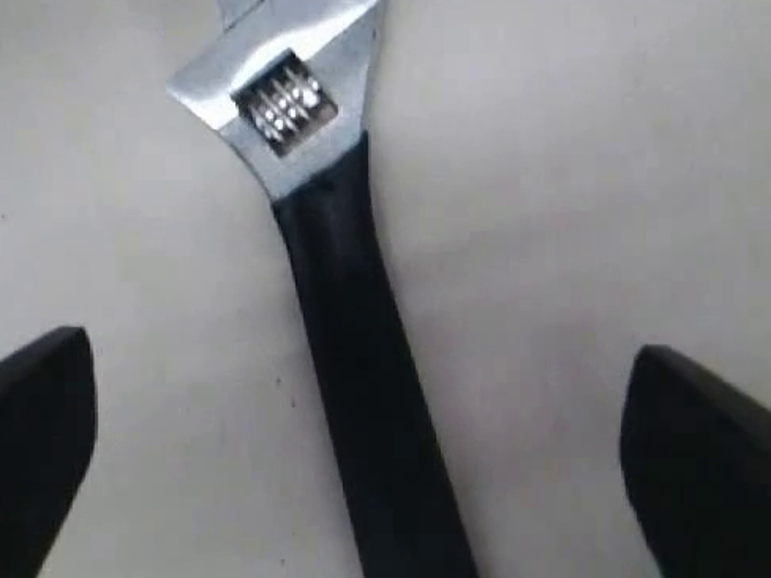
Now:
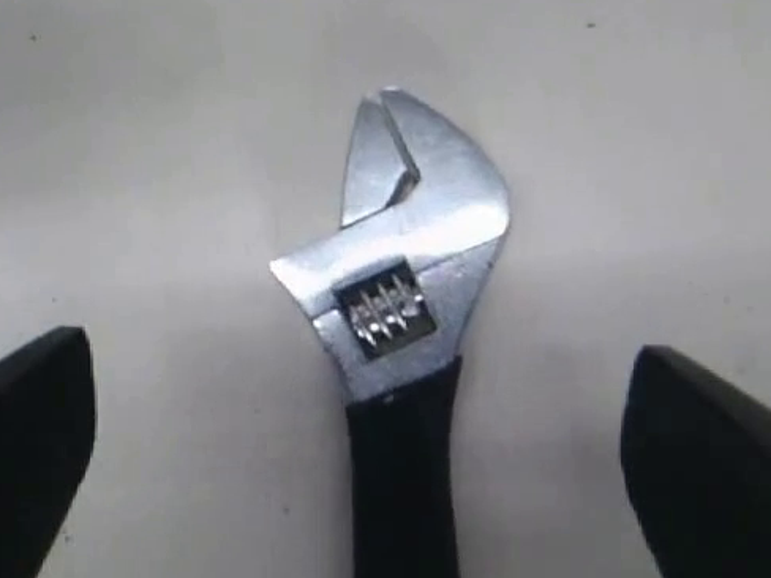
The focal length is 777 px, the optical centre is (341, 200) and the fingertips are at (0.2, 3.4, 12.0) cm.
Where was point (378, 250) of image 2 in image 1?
[265, 45]
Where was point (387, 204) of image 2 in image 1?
out of view
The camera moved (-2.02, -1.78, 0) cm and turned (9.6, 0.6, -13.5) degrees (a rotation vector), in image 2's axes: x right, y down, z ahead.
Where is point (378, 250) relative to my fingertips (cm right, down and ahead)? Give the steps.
Match in image 1: (265, 45)
Lens distortion: small
Without the rotation = (265, 45) rotated by (-9.6, -0.6, 13.5) degrees = (281, 162)
Disparity in x = 281 − 378 = -97 px
Pixels from centre = 281 − 341 = -60 px
Depth = (focal length × move right − pixels from centre × move ahead) / disparity = (777 × (-2.02) − (-60) × 0) / (-97) = (-1569.54 − 0) / (-97) = -1569.54 / (-97) = 16.2 cm
Right of the camera = (x − centre x) × depth / focal length = (378 − 341) × 16.2 / 777 = 0.8 cm
Down from the camera = (y − centre y) × depth / focal length = (250 − 200) × 16.2 / 777 = 1.0 cm
From the fingertips = (right, down, depth) − fingertips = (0.8, 1.0, 16.2) − (0.2, 3.4, 12.0) = (0.6, -2.4, 4.2) cm
Would closing now pinch that exact spot? no
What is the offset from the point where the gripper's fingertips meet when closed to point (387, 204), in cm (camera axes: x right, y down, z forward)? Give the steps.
Match in image 1: out of view, so can't triangulate
Depth ≈ 16.3 cm
Right of the camera = (x − centre x) × depth / focal length = (387 − 341) × 16.3 / 777 = 1.0 cm
Down from the camera = (y − centre y) × depth / focal length = (204 − 200) × 16.3 / 777 = 0.1 cm
From the fingertips = (right, down, depth) − fingertips = (1.0, 0.1, 16.3) − (0.2, 3.4, 12.0) = (0.8, -3.3, 4.3) cm
Would closing now pinch that exact spot? no
